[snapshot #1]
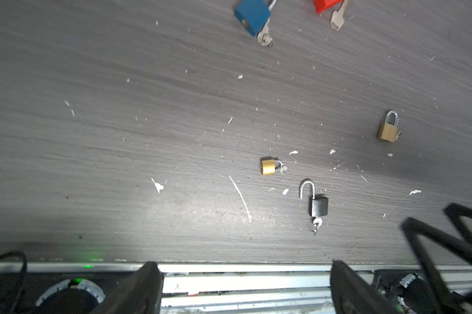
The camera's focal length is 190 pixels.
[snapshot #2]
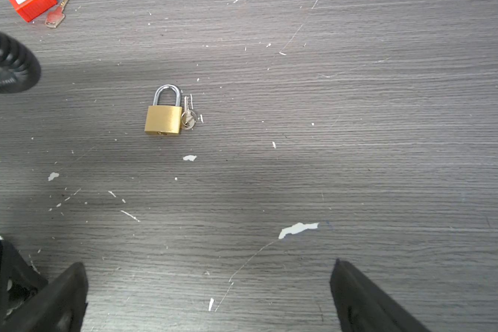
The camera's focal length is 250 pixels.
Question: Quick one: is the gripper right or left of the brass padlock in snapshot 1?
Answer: left

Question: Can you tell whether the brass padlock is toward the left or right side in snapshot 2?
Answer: left

